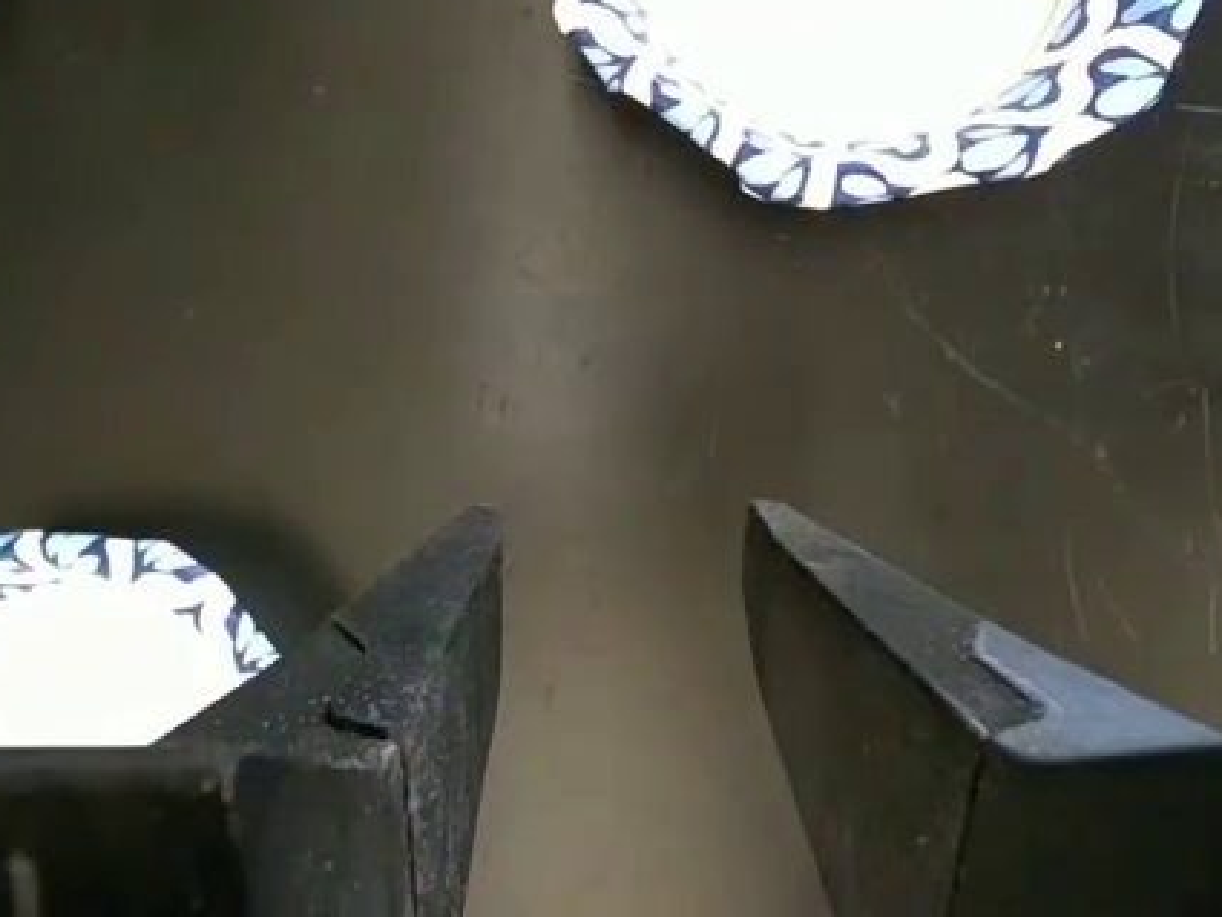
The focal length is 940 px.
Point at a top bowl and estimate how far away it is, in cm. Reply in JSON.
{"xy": [889, 38], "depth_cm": 28.1}
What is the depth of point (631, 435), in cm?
29.3
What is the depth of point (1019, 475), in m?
0.282
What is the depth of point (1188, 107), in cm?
27.8
